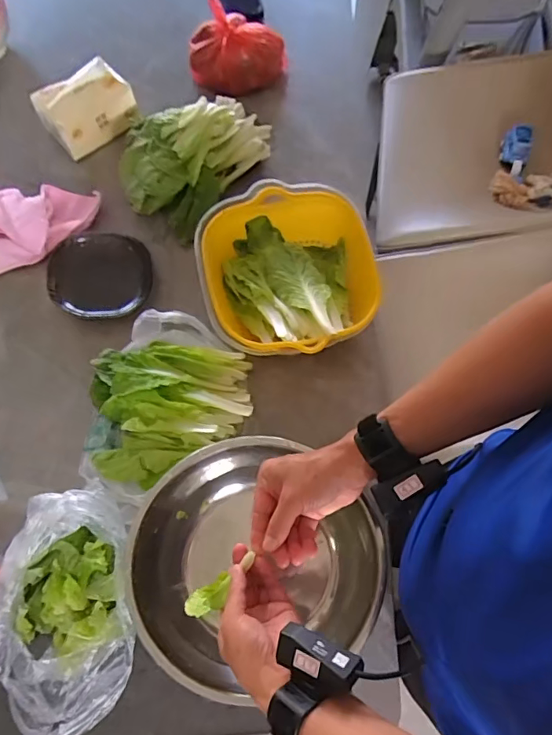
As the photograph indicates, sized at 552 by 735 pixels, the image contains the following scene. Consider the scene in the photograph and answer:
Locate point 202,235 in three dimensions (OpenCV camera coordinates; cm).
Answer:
(-9.8, -16.8, 72.7)

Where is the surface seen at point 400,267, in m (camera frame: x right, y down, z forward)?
(0.273, -0.201, 1.127)

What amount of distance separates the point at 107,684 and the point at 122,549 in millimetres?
167

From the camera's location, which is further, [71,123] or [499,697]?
[71,123]

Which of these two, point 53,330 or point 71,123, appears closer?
point 53,330

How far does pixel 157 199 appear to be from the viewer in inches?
31.97

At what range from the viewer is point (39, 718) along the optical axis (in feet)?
1.719

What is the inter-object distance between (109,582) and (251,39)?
2.800ft

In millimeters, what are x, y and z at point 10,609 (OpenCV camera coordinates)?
(-306, 284, 543)

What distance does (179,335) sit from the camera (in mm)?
750

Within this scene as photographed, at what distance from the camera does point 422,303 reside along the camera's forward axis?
43.03 inches

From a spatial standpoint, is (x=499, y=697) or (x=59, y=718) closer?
(x=499, y=697)

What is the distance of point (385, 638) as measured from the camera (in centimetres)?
58.4

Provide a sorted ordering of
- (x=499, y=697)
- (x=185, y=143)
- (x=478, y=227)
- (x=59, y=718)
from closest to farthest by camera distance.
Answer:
1. (x=499, y=697)
2. (x=59, y=718)
3. (x=185, y=143)
4. (x=478, y=227)

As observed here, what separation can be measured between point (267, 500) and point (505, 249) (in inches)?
34.67

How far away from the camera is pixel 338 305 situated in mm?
734

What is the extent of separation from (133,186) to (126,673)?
67.0 centimetres

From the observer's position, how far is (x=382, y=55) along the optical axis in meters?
1.940

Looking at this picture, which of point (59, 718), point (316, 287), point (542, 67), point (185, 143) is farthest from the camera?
point (542, 67)

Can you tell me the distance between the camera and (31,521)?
0.561m

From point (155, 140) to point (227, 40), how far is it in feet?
0.731

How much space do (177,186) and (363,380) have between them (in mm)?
402

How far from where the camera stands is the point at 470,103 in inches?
56.56
